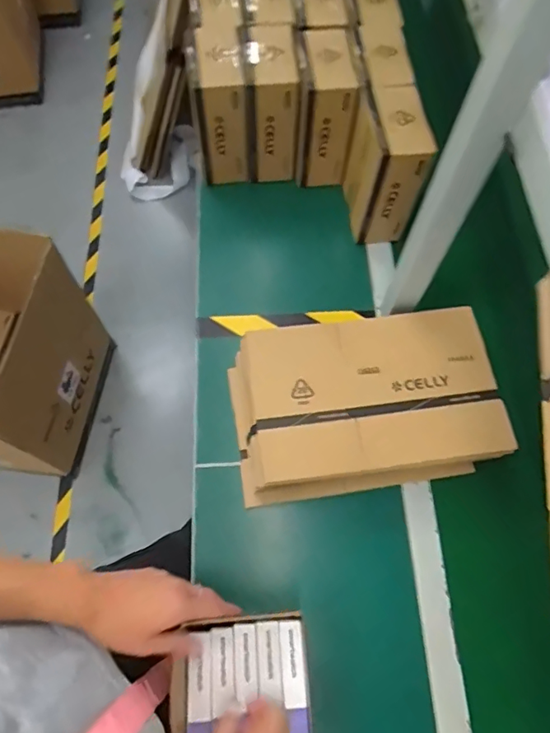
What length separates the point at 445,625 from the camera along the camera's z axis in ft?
2.197

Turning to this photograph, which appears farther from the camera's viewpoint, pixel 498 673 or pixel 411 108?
pixel 498 673

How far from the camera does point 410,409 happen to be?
2.256 ft

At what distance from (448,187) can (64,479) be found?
1.364m

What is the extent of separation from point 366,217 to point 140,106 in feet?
5.039

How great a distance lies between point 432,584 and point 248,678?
0.283 metres

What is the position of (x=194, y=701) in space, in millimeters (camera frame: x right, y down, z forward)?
(-88, 369, 555)

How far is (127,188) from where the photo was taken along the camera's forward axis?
2062 millimetres

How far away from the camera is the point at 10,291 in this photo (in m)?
1.534

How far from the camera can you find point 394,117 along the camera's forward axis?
746mm

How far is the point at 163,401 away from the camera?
1609 millimetres

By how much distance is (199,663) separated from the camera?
22.39 inches

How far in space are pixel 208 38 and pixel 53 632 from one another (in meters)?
0.868

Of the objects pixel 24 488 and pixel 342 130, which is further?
pixel 24 488

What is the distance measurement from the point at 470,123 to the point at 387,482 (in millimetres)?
460

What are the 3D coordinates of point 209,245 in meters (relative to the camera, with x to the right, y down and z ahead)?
(-0.153, -0.282, 1.178)

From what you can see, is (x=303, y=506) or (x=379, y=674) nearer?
(x=379, y=674)

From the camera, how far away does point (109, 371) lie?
1.562 metres

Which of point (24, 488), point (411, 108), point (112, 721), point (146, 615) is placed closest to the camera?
point (112, 721)

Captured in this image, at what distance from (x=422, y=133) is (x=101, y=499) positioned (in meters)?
1.282

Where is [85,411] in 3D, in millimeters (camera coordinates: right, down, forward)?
(-567, 134, 1507)

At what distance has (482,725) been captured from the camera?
830mm

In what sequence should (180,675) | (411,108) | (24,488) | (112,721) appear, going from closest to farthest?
(112,721) < (180,675) < (411,108) < (24,488)
